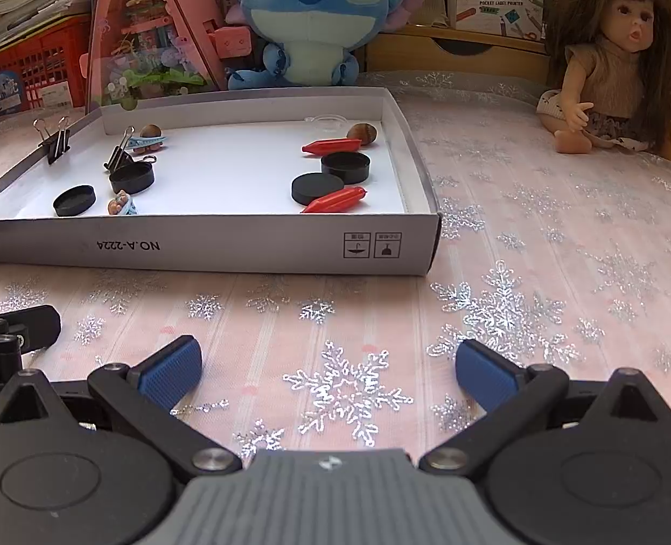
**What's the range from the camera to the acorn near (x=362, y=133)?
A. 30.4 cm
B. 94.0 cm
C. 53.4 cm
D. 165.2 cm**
A

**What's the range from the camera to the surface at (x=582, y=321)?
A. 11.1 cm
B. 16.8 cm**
B

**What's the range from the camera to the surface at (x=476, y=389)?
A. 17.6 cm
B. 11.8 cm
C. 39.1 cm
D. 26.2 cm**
B

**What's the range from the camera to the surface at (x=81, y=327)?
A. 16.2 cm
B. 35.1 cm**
A

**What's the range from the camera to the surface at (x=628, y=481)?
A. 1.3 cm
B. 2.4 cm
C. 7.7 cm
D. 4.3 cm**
D

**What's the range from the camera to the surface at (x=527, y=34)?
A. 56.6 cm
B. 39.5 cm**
B

